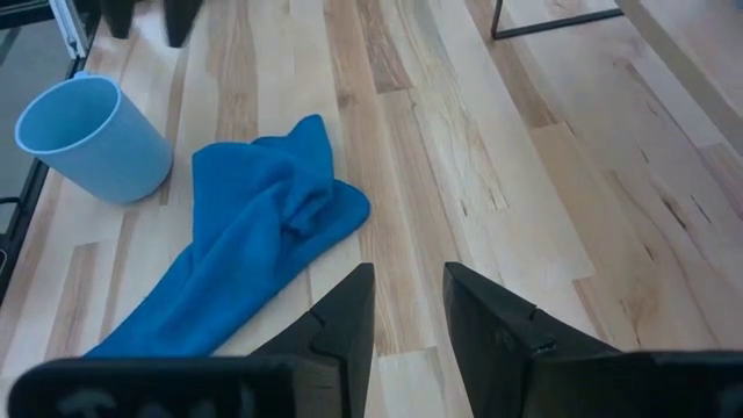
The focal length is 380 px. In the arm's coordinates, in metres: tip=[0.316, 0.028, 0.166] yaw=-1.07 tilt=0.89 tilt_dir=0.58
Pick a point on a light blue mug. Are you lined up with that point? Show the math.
Light blue mug: pixel (81, 122)
Spot straight below the gripper: (413, 368)
Gap right in the picture ≈ -0.297 m
Gap up in the picture ≈ 0.208 m
Picture right, in the arm's axes = (cos(yaw), sin(yaw)) = (cos(-1.07), sin(-1.07)) = (0.480, -0.877)
Picture up, in the arm's axes = (-sin(yaw), cos(yaw)) = (0.877, 0.480)
Move = gap right × picture right + gap up × picture up = -0.297 × (0.480, -0.877) + 0.208 × (0.877, 0.480) = (0.040, 0.360) m
New position = tip + move = (0.316, 0.028) + (0.040, 0.360) = (0.356, 0.388) m
Length of the move = √(0.040² + 0.360²) = 0.362 m
Lined up (within 0.02 m)? 0.362 ≥ 0.02, so no
